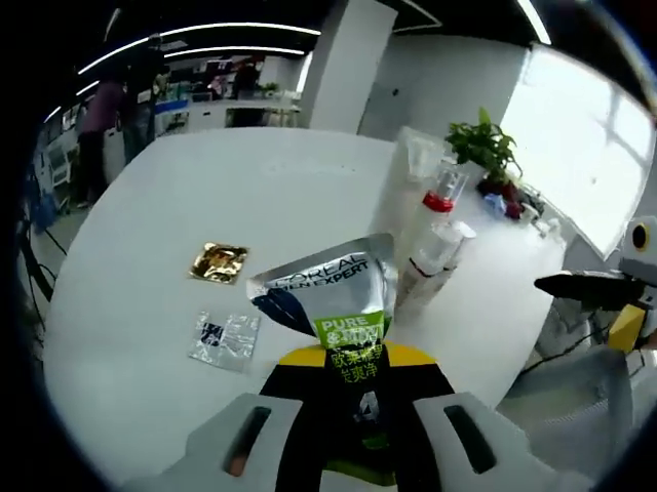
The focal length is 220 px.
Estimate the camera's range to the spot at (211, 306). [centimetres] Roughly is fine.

19 centimetres.

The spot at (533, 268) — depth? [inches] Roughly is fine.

That's 18 inches.

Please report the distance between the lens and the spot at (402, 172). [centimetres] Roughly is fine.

Depth: 16 centimetres.

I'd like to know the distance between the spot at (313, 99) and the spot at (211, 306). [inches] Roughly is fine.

Somewhere around 108 inches.

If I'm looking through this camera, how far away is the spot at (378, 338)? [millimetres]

Estimated at 94 millimetres.

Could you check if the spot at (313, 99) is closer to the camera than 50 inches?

No

